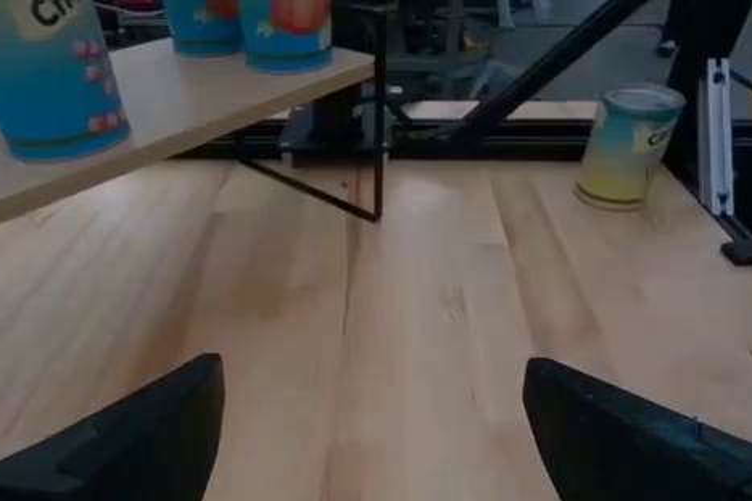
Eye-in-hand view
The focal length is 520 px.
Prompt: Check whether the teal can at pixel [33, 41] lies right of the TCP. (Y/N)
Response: N.

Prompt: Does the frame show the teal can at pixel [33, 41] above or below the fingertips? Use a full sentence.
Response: In the frame, the teal can at pixel [33, 41] is above the fingertips.

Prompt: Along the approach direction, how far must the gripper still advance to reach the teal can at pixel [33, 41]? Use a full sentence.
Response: For the fingertips to be even with the teal can at pixel [33, 41], the arm must advance 178 mm.

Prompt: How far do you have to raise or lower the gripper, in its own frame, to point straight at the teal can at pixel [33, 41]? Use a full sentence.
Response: For the arm to point straight at the teal can at pixel [33, 41], its up/down shift in gripper coordinates is 86 mm up.

